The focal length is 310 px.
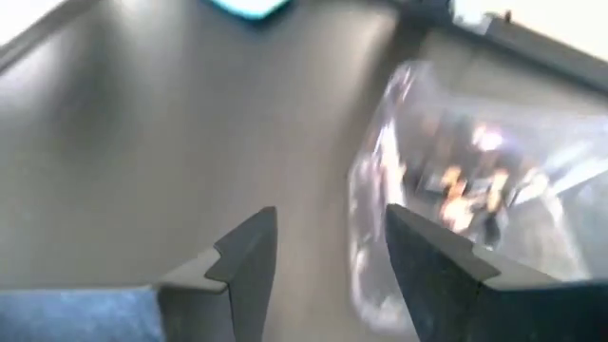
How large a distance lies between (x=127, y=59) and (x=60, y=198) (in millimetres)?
149

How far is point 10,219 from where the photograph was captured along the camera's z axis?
21.7cm

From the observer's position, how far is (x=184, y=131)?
27.6 cm

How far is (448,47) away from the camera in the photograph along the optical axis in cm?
41.3

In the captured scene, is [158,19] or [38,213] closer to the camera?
[38,213]

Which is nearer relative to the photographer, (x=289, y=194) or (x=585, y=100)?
(x=289, y=194)

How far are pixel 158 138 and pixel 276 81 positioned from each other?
13.2 centimetres

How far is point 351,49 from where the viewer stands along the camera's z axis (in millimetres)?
371

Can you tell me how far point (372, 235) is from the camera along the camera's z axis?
26.5cm

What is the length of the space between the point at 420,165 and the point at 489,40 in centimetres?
28.3

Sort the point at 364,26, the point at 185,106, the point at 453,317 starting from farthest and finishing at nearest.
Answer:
the point at 364,26 > the point at 185,106 > the point at 453,317

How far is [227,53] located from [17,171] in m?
0.21

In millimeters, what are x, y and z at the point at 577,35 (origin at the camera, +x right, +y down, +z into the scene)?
(421, -205, 466)

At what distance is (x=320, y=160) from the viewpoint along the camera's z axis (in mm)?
290

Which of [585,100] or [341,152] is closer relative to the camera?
[341,152]

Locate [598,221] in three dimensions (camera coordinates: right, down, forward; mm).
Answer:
(313, 56, 321)

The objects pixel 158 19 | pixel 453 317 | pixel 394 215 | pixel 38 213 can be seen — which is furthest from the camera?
pixel 158 19

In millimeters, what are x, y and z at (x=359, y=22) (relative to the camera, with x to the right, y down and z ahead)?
(74, -192, 399)

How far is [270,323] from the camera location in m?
0.22

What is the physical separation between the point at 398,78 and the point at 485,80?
130 mm

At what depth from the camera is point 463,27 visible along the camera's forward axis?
0.44 meters

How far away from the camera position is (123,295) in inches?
1.36

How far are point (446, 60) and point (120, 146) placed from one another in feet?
1.28
